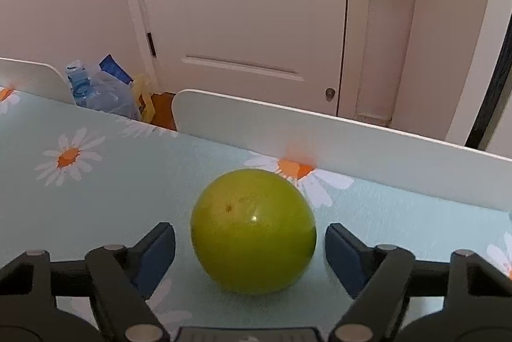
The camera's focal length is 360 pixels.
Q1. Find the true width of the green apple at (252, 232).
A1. ~50 mm

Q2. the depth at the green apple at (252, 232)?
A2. ~127 mm

